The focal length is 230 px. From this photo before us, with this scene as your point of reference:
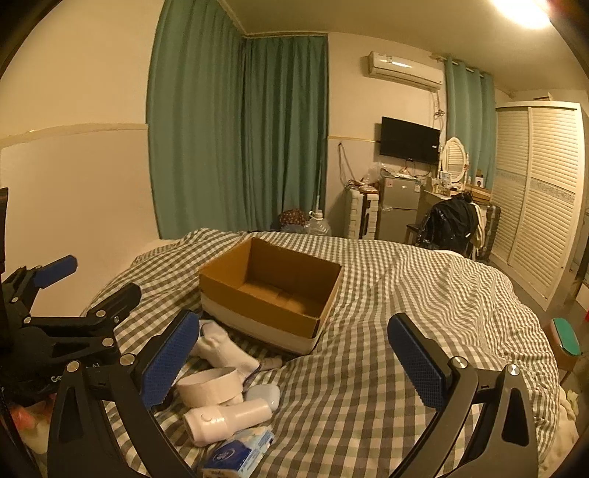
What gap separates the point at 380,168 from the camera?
2.199 m

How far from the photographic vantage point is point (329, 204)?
2474 millimetres

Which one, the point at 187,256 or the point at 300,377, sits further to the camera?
the point at 187,256

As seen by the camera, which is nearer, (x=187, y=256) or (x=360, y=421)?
(x=360, y=421)

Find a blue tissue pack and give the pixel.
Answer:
(239, 454)

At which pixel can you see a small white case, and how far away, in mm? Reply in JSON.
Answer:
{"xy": [265, 395], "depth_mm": 253}

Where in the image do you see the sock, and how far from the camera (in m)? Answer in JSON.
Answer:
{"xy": [221, 349], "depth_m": 0.286}

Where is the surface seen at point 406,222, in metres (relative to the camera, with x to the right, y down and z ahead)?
(1.105, -0.239, 2.047)

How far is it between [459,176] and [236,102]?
8.546 ft

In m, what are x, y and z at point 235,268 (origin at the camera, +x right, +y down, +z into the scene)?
(-0.132, 0.049, 0.493)

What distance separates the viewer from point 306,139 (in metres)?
2.278

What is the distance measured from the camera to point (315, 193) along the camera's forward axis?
2.514 m

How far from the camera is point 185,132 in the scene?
1154mm

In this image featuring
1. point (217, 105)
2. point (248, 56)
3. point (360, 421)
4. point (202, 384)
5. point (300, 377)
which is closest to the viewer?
point (360, 421)

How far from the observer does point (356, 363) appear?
0.248 meters

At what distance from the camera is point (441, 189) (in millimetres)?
2023

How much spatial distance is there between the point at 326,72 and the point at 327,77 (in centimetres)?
6.2

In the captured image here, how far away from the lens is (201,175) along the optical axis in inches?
56.35

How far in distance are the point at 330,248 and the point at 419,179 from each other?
1.789m

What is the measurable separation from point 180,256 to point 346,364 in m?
0.445
